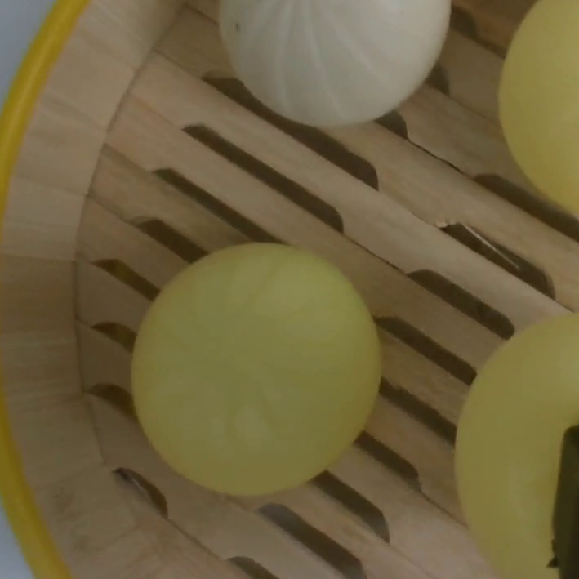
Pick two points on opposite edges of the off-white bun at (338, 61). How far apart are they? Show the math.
True size ≈ 4.6 cm
Edges: (229, 61), (435, 61)
Size in the image = 435 - 229 = 206 px
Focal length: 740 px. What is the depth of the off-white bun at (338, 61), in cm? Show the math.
Depth = focal length × true size / size in the image = 740 × 4.6 / 206 = 16.5 cm
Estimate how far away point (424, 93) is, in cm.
18.4
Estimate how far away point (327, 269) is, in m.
0.170
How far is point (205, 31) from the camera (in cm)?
19.3
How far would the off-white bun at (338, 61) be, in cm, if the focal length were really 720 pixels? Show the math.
Depth = focal length × true size / size in the image = 720 × 4.6 / 206 = 16.1 cm
